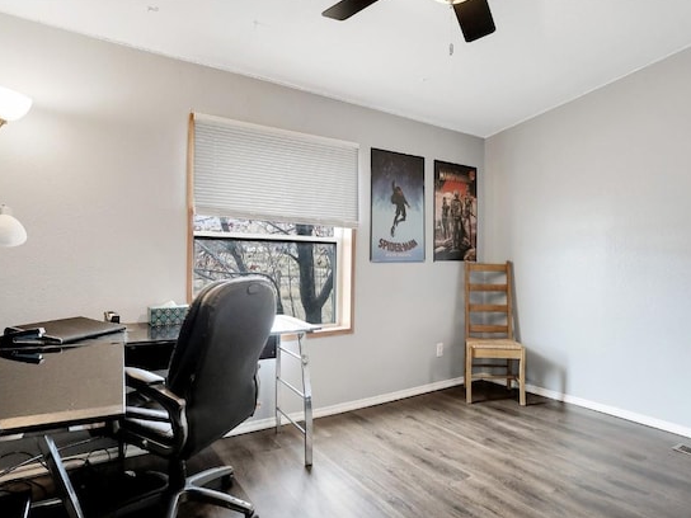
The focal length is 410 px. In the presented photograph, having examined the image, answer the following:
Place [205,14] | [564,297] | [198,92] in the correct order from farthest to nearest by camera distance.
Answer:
1. [564,297]
2. [198,92]
3. [205,14]

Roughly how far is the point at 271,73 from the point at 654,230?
2.92 m

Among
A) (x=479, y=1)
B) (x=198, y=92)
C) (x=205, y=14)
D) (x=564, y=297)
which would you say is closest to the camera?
(x=479, y=1)

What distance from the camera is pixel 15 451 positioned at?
223 cm

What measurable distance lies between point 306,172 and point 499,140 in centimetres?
211

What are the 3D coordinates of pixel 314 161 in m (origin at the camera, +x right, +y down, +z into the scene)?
(-0.23, -0.73, 3.08)

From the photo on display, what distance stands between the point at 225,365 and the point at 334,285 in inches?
68.5

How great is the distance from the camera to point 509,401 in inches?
133

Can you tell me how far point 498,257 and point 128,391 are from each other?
336 cm

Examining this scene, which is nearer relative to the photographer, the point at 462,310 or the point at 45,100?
the point at 45,100

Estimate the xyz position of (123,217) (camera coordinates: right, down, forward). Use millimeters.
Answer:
(-1299, -242, 2466)

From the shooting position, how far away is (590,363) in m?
3.21

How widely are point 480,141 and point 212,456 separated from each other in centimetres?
362

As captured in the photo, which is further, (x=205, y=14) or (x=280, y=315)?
(x=280, y=315)

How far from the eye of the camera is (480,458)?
239 centimetres

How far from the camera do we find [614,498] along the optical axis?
196 cm

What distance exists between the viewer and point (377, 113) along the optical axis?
341 centimetres

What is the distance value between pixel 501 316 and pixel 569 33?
2.42 metres

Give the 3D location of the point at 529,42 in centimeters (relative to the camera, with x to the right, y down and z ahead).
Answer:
(115, -135, 252)

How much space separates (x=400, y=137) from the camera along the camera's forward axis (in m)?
3.54

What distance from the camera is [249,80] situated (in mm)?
2848

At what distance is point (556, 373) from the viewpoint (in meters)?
3.44

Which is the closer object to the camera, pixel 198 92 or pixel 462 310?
pixel 198 92
